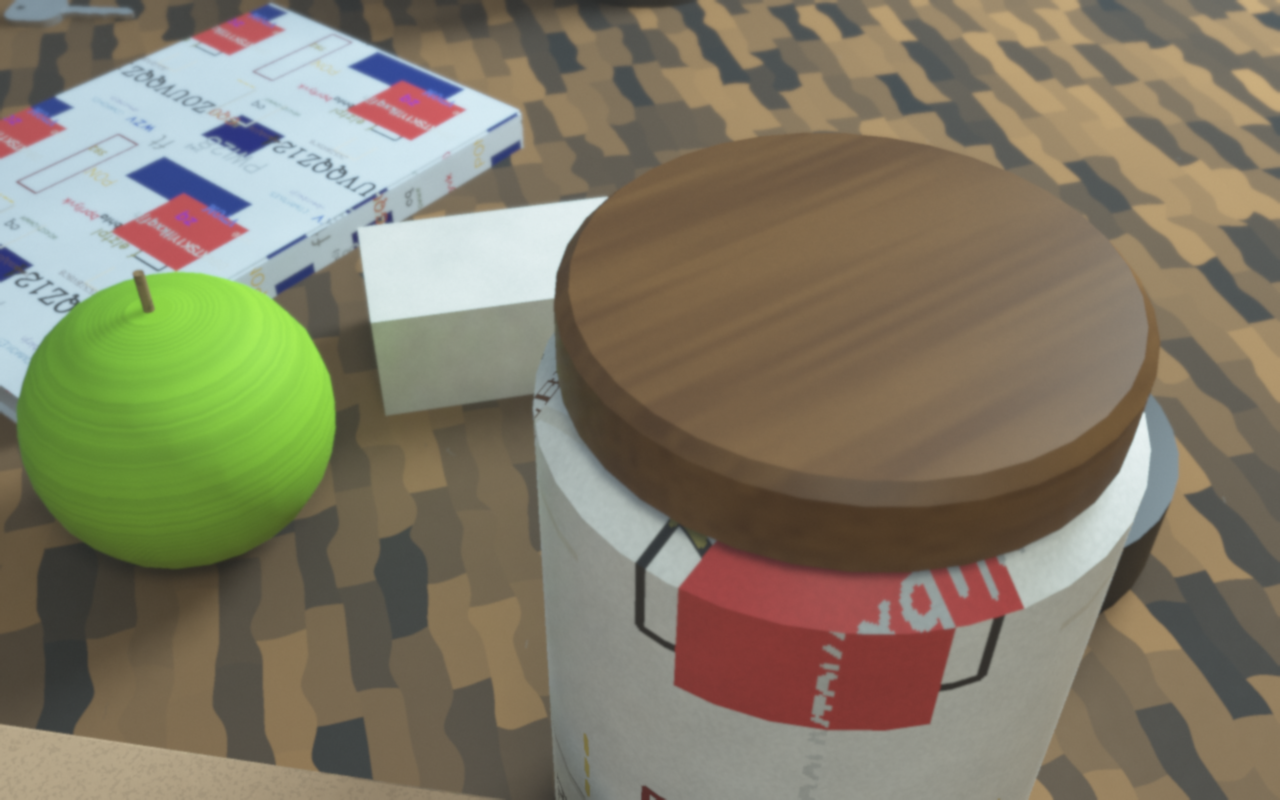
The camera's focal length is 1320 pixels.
[INFO] lens-to-key @ <56, 13> distance: 54cm
[INFO] the jar @ <831, 473> depth from viewpoint: 15cm
[INFO] sensor-to-spot at pixel <828, 467> distance: 15cm
[INFO] straight-line distance the book @ <224, 167> to the jar @ <831, 473>: 34cm
[INFO] lens-to-spot at pixel <1263, 594> distance: 32cm
[INFO] the spot at pixel <342, 404> distance from viewpoint: 37cm
